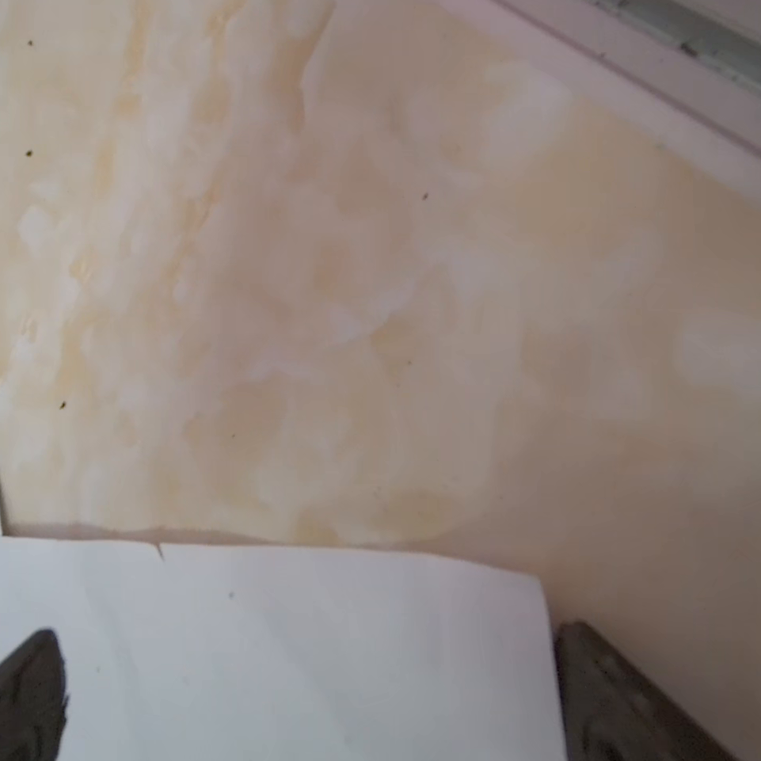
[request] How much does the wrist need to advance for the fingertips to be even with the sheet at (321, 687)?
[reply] 0.010 metres
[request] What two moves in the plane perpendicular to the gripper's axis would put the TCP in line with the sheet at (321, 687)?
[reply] 0.004 metres to the right, 0.023 metres down
